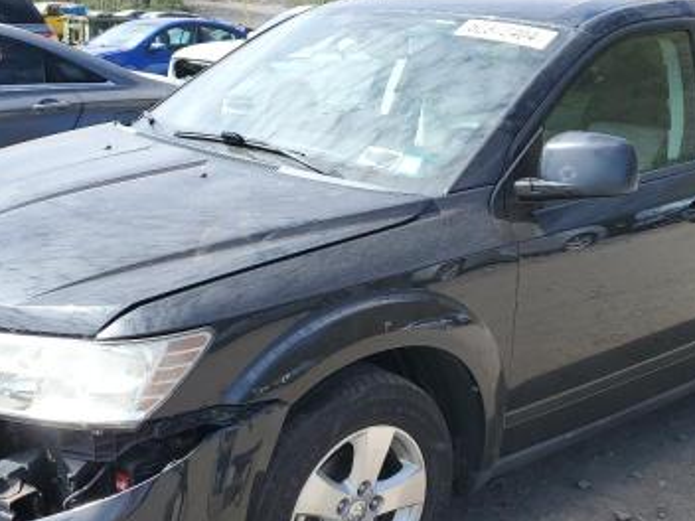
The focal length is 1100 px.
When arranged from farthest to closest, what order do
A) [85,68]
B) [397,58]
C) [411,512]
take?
1. [85,68]
2. [397,58]
3. [411,512]

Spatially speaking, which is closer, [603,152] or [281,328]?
[281,328]

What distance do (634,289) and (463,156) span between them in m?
0.87

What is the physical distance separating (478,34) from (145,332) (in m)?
1.77

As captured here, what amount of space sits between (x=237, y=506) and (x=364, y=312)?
1.94ft

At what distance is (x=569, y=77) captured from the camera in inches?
137

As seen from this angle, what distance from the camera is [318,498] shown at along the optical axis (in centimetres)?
283

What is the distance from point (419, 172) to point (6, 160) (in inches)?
53.2

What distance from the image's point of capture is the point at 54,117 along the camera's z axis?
267 inches

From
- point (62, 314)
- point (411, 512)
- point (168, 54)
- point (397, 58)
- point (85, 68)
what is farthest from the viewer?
point (168, 54)

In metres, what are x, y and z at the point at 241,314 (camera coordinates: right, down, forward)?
(-0.25, 0.13, 2.58)

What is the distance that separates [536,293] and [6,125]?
13.8 ft

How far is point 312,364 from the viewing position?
2.70m

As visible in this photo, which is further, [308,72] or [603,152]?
[308,72]

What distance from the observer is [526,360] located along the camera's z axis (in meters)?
3.39

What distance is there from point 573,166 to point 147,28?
1553 centimetres

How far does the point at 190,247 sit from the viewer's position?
273 centimetres

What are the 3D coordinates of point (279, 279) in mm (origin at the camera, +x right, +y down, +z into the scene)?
(-167, 47, 2694)

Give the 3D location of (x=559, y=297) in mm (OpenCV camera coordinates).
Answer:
(664, 115, 3441)

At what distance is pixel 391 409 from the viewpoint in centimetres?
293

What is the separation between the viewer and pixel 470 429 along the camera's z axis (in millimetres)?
3282

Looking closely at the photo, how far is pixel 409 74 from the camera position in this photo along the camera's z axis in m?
3.62

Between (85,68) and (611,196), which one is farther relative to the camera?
(85,68)
